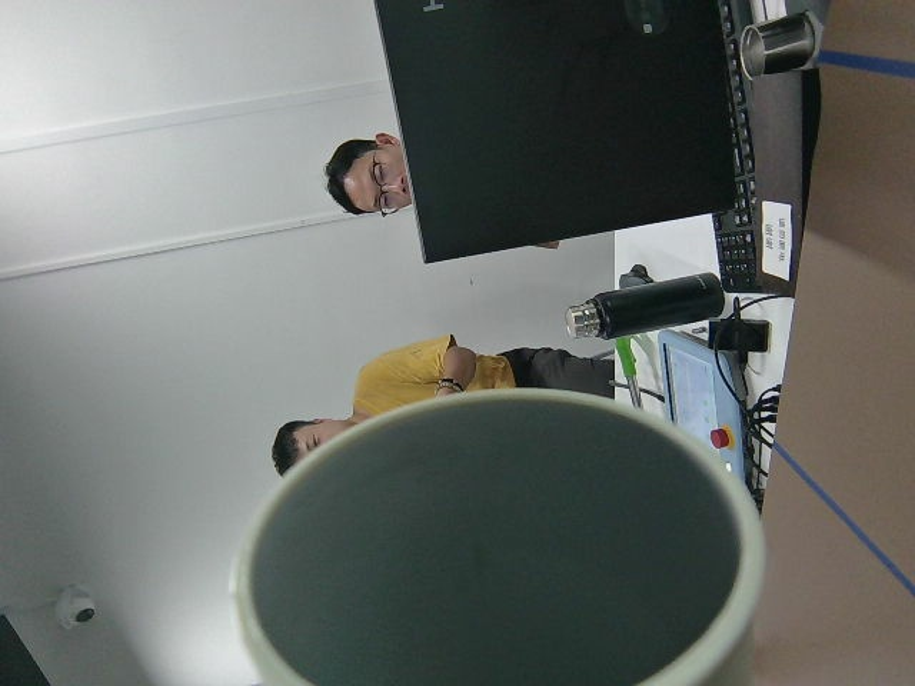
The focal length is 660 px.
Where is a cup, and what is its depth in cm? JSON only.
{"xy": [519, 536], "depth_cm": 14.0}
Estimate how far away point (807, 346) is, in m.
0.636
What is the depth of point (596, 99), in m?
0.609
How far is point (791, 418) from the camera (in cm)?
68.6
